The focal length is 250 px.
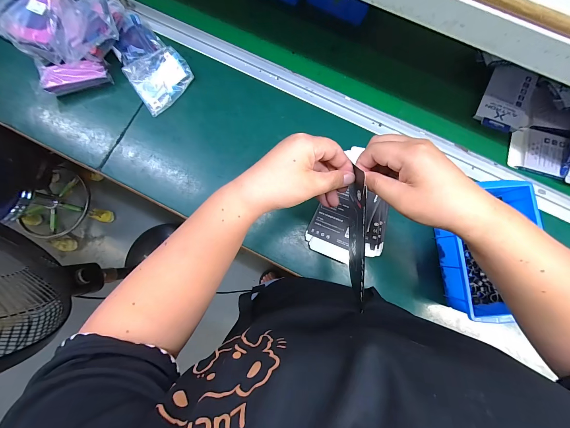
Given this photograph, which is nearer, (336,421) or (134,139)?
(336,421)

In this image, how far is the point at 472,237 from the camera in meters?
0.209

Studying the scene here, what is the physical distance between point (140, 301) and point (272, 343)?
0.116m

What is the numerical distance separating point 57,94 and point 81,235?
0.931 meters

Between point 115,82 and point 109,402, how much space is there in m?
0.517

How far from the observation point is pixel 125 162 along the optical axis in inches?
17.14

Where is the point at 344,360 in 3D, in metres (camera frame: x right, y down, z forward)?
(0.039, 0.097, 0.163)

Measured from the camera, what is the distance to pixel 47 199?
37.38 inches

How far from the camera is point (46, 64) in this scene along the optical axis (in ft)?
1.414

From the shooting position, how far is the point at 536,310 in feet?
0.698

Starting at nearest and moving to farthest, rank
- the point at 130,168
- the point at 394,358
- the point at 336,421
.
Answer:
the point at 336,421, the point at 394,358, the point at 130,168

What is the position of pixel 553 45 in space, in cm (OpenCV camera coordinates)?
(27.9, -17.5, 25.7)

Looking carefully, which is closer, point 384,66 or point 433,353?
point 433,353

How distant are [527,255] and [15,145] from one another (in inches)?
42.62

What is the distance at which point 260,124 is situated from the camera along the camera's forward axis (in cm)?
46.1

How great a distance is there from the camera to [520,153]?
45.0 cm

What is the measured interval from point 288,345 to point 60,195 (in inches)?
52.08

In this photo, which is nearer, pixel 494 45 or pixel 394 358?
pixel 394 358

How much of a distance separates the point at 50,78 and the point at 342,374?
623 mm

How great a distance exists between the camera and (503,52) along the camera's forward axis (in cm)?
28.0

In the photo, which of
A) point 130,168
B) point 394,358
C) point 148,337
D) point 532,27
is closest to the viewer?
point 394,358

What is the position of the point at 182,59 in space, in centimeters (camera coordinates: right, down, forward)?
(-18.7, -28.2, 45.1)

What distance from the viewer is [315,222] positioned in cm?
41.4
